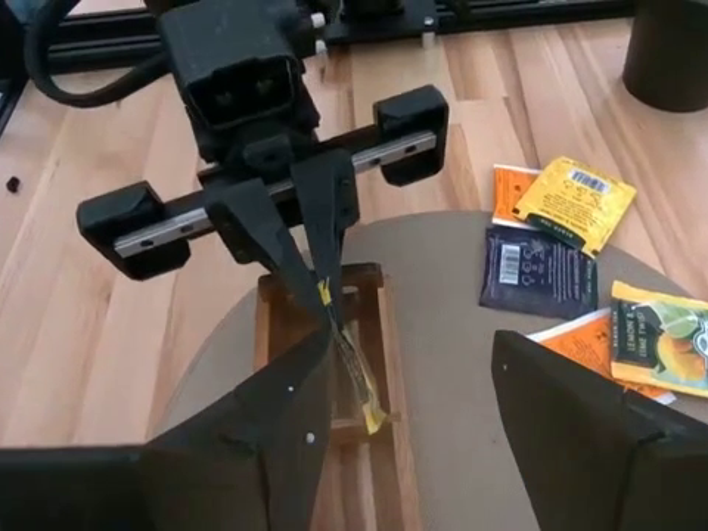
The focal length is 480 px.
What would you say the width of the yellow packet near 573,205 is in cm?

6.4 cm.

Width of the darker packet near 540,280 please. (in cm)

7.3 cm.

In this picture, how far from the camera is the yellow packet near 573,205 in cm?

34.3 cm.

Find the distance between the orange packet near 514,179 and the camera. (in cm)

36.9 cm.

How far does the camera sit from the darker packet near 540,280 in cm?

31.9 cm.

